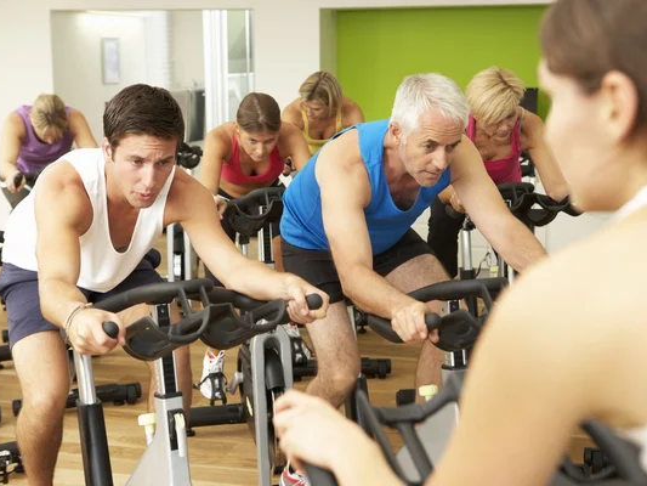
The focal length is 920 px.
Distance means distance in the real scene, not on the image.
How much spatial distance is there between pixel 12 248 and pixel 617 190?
7.16 feet

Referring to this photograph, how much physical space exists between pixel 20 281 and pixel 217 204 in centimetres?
87

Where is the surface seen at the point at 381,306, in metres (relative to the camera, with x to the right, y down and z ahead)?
(0.14, 0.15, 2.20)

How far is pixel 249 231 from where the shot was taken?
331 cm

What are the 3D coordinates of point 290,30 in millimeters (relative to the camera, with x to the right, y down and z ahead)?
(-248, -1606, 7015)

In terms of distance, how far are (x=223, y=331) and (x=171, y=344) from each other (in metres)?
0.11

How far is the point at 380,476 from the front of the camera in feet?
2.87

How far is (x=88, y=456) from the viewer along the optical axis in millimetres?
2242

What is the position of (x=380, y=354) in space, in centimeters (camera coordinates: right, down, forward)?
(29, 56, 467)

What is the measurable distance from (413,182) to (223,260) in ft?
2.11

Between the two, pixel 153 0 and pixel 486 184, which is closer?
pixel 486 184

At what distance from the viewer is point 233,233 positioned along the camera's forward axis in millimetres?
4106

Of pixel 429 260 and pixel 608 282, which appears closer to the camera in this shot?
pixel 608 282

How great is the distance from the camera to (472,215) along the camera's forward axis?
110 inches

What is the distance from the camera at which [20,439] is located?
2489 mm

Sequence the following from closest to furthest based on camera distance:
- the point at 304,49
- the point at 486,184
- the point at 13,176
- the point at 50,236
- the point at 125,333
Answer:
1. the point at 125,333
2. the point at 50,236
3. the point at 486,184
4. the point at 13,176
5. the point at 304,49

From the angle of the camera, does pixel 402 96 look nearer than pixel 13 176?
Yes

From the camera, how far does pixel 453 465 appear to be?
2.45 ft

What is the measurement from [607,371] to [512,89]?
324 cm

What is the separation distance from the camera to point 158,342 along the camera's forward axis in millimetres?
1900

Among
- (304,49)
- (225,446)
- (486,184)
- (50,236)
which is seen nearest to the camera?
(50,236)

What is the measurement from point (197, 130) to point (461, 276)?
4995 millimetres

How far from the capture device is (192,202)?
256cm
